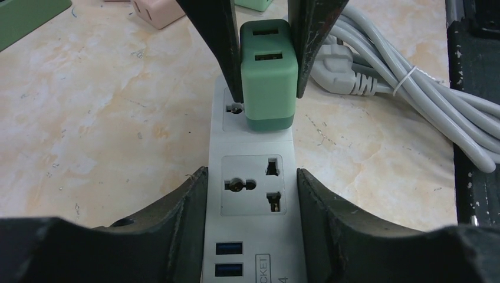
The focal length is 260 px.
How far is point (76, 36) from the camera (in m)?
0.239
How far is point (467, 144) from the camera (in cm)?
15.2
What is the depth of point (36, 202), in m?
0.162
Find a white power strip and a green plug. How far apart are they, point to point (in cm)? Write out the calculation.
White power strip: pixel (254, 244), depth ≈ 12.2 cm
Green plug: pixel (269, 66), depth ≈ 11.2 cm
Difference in the image plane ≈ 8.3 cm
Depth difference = 12.2 − 11.2 = 1.0 cm
Straight-line distance = √(difference in the image plane² + depth difference²) = √(8.3² + 1.0²) = 8.4 cm
